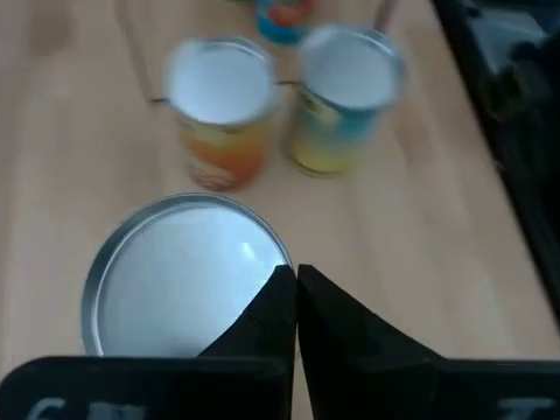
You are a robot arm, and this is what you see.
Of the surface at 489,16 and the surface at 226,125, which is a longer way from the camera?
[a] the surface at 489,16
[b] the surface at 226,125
[a]
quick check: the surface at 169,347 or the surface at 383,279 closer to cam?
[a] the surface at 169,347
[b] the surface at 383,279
[a]
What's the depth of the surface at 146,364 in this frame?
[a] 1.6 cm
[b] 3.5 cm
[b]
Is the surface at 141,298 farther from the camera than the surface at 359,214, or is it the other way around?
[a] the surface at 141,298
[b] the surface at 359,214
[b]
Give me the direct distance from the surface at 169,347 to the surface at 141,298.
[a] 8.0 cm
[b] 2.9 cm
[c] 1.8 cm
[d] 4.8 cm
[c]
